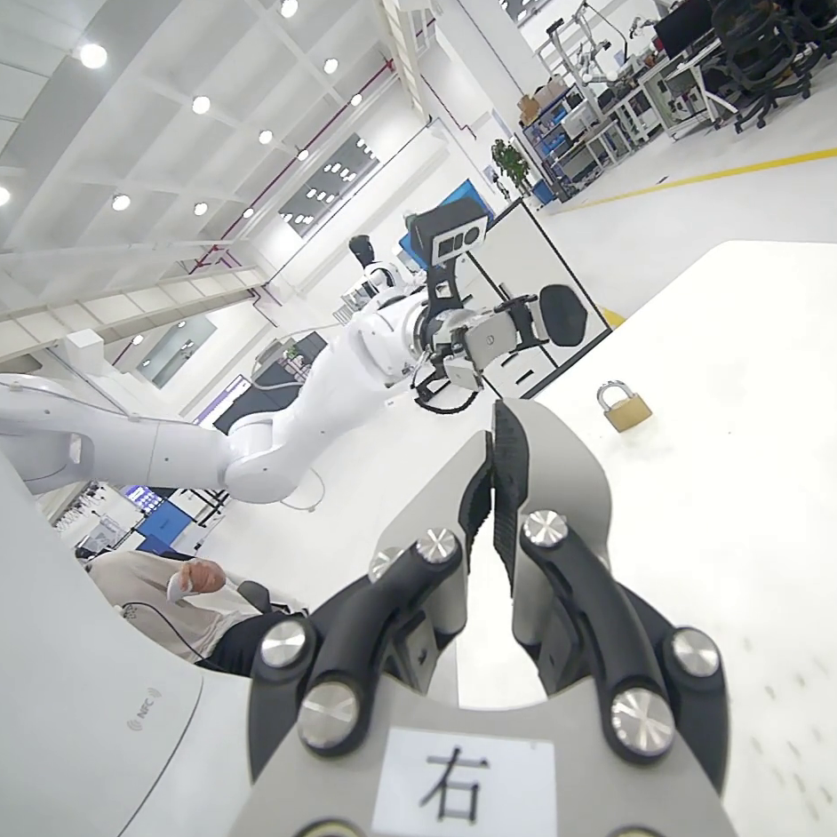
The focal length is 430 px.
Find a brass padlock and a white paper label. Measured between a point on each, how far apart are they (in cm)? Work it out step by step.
Brass padlock: pixel (628, 411), depth ≈ 48.4 cm
White paper label: pixel (447, 786), depth ≈ 5.2 cm
Offset in the image plane ≈ 19.6 cm
Depth offset = 48.4 − 5.2 = 43.2 cm
Total distance = √(offset in the image plane² + depth offset²) = √(19.6² + 43.2²) = 47.4 cm
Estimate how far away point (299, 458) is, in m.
0.550
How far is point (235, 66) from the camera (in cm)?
390.1
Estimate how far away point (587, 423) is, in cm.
56.5
